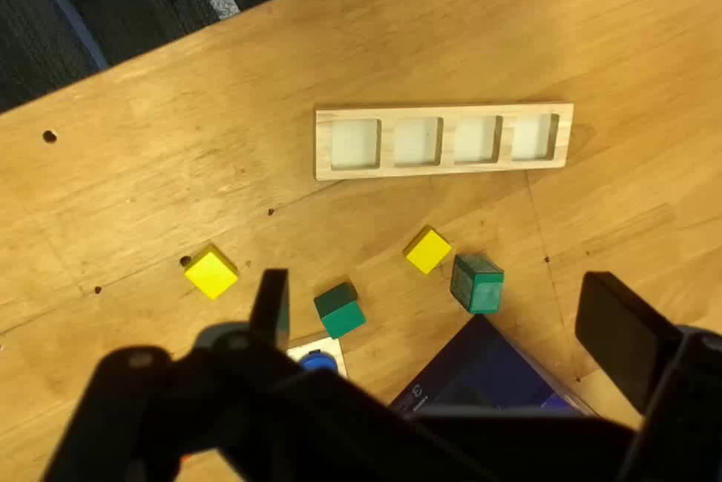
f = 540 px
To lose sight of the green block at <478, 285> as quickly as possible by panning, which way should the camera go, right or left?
left

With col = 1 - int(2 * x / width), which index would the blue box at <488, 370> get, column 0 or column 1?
column 0

